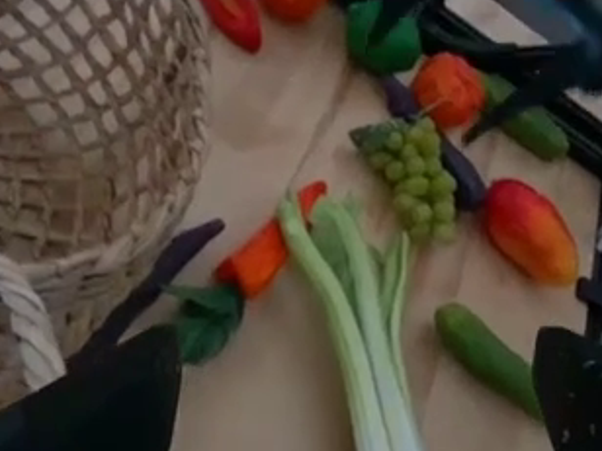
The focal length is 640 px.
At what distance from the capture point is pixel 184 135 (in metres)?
0.339

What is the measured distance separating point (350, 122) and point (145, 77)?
0.252 metres

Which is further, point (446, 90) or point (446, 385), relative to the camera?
point (446, 90)

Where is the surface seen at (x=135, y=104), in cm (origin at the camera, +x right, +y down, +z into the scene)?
(-11.1, -8.1, 43.1)

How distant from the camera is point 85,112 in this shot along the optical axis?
0.453 meters

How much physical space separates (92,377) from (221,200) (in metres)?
0.427

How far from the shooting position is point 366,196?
581mm

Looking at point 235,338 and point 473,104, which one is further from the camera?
point 473,104

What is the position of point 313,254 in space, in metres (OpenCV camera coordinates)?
(0.010, 0.022, 0.469)

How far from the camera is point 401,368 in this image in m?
0.467

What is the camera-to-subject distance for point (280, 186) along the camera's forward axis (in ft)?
1.771

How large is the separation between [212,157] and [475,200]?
10.22 inches

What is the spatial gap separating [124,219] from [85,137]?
3.16 inches

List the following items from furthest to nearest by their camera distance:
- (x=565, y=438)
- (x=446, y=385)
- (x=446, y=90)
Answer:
(x=446, y=90) → (x=446, y=385) → (x=565, y=438)

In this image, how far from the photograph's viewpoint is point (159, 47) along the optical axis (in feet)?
1.265

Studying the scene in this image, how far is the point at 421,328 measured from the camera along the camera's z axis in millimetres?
537

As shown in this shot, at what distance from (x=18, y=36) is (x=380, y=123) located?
31.3 centimetres

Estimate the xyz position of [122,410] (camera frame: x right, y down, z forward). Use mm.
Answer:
(-22, 23, 78)

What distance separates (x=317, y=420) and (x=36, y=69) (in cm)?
32.4

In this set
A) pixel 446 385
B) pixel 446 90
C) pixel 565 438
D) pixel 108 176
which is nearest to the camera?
pixel 565 438

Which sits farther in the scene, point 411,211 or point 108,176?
point 411,211

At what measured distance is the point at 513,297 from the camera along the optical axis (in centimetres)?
60.2

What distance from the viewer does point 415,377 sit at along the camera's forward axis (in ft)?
1.675
